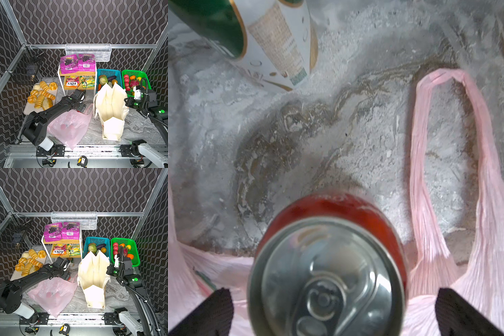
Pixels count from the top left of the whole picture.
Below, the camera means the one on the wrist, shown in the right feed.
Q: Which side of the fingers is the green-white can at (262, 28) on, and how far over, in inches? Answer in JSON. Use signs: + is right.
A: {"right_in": -1.4}
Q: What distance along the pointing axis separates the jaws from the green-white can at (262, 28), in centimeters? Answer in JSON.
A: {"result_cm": 6.9}
